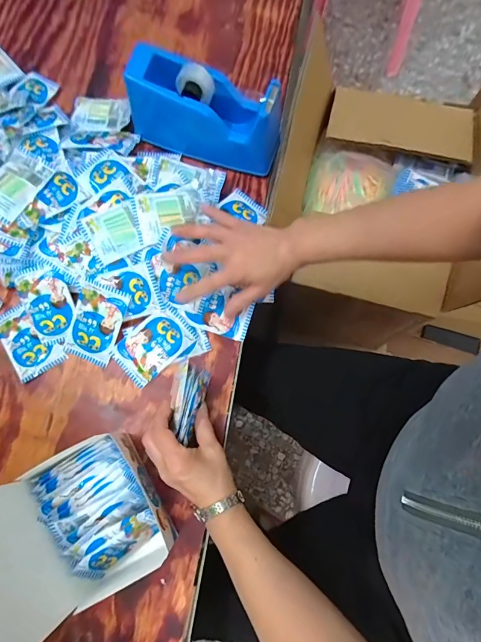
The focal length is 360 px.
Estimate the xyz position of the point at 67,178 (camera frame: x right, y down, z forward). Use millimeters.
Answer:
(-236, -188, 511)

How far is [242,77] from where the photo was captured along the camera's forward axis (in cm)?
62.7

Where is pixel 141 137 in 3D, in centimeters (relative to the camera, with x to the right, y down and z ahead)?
(-15.0, -26.7, 57.4)

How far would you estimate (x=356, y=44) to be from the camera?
5.173 ft

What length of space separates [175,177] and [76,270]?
0.190 m

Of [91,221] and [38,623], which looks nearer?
[38,623]

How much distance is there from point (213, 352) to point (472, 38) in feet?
5.992

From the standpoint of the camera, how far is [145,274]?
480 millimetres

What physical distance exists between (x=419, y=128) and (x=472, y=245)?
54.1cm

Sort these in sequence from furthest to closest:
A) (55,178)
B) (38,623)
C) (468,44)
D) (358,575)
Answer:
(468,44) > (55,178) > (358,575) > (38,623)

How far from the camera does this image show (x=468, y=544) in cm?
19.6

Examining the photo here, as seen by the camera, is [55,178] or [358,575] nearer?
[358,575]

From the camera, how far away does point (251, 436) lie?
3.381 ft

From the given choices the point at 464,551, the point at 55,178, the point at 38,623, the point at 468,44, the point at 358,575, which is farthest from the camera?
the point at 468,44

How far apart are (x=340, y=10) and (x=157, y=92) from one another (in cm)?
158.5

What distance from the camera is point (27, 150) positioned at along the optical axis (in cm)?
52.0

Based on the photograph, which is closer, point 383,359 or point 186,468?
point 186,468

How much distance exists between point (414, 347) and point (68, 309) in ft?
2.629

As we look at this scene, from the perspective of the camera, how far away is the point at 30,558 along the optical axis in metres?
0.316

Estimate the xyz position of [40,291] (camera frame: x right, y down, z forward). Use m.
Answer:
(-0.264, -0.036, 0.474)

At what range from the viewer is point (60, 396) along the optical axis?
1.511ft

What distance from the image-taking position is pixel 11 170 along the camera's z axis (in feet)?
1.647

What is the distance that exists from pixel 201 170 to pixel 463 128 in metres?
0.553
